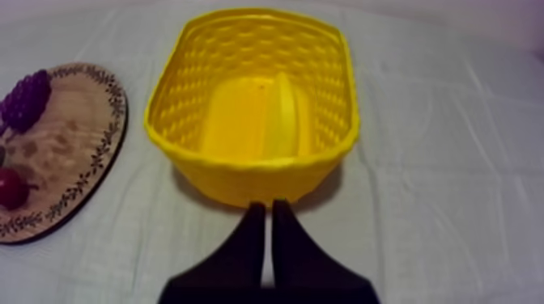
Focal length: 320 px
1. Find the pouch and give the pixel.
Not in frame
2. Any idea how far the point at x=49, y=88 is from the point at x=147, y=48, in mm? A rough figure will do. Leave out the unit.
177
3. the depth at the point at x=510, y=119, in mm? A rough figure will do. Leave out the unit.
425
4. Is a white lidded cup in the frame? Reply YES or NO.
NO
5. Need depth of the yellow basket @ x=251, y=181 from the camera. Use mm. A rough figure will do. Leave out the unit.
242
